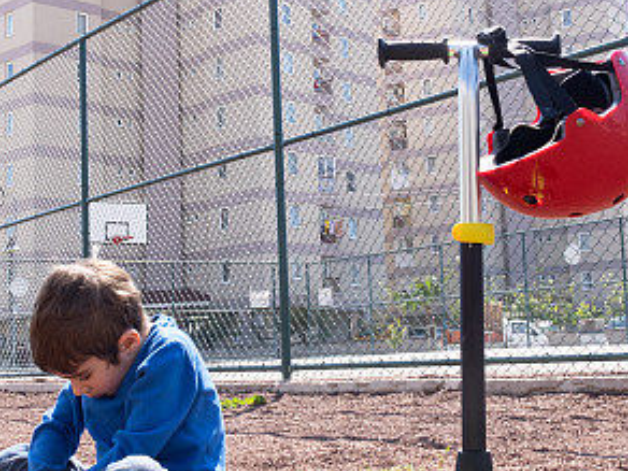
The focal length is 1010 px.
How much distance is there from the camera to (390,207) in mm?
8286

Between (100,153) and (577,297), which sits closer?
(577,297)

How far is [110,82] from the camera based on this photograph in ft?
37.1

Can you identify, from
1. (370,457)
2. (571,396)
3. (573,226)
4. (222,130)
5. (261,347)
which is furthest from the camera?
(222,130)

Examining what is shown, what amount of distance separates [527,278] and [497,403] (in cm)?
548

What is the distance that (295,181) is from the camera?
7753 mm

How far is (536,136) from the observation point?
1.56 meters

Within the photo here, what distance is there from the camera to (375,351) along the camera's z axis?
24.7ft

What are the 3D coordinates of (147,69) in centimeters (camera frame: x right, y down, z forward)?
(-245, -244, 1479)

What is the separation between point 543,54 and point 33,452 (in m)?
1.43

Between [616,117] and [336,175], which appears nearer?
[616,117]

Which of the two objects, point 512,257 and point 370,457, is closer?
point 370,457

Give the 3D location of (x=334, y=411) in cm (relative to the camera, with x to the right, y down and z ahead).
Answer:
(10, 83, 490)

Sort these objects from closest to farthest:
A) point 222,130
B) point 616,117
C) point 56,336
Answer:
point 616,117
point 56,336
point 222,130

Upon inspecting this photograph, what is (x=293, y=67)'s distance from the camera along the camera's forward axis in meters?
7.07

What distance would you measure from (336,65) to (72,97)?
3.73m

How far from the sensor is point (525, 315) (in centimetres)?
960

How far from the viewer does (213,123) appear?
13949 millimetres

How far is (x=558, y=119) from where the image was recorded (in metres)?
1.50

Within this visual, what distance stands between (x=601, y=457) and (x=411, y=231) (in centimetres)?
555

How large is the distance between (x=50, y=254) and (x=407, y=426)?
8.56 meters

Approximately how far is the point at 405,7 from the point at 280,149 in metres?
1.32

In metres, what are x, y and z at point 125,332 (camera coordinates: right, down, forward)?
(-0.39, 0.20, 2.14)
